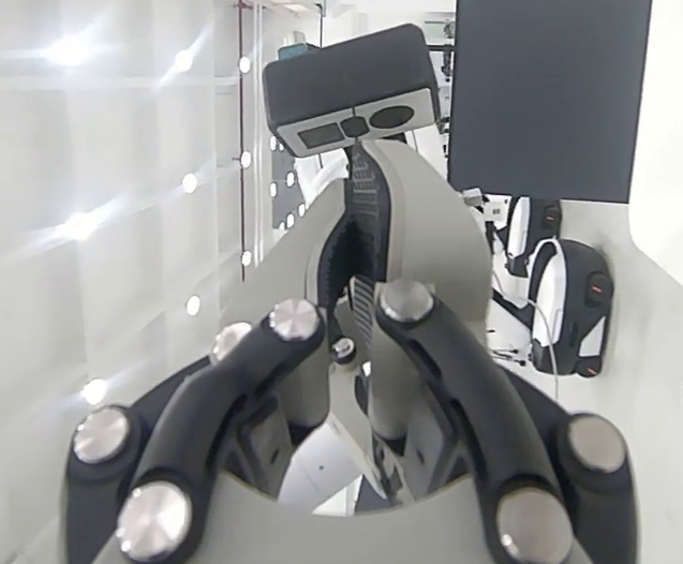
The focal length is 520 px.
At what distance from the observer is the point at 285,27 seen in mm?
6070

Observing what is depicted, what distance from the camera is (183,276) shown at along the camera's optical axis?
18.540ft

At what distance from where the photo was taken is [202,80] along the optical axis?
526.3 cm

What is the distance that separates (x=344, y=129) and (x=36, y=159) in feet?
13.473

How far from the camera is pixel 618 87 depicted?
1517 mm

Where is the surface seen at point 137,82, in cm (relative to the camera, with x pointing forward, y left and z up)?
(436.8, 178.3, 178.6)

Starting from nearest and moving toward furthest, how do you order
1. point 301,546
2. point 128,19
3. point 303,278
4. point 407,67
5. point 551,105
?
point 301,546
point 303,278
point 407,67
point 551,105
point 128,19

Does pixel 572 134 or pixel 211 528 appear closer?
pixel 211 528

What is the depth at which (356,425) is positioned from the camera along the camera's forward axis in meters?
0.195

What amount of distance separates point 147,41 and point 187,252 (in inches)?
89.07

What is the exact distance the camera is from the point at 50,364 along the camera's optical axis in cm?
419.0

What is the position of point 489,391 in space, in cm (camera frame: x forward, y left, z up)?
(7.8, -2.2, -1.5)

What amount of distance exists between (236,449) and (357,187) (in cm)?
6.1

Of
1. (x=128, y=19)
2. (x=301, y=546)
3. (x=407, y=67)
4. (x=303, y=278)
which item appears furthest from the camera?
(x=128, y=19)

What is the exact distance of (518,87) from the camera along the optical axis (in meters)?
1.592

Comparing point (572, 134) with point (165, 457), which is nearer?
point (165, 457)

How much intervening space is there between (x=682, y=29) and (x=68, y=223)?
14.060 feet

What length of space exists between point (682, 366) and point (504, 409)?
6.943 feet

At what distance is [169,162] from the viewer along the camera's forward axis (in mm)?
5125

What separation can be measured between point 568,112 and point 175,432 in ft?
5.919

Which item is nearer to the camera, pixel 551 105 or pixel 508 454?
pixel 508 454

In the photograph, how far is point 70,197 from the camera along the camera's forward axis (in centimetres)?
395.1

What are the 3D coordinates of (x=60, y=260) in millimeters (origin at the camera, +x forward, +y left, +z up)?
(4054, 2167, 161)
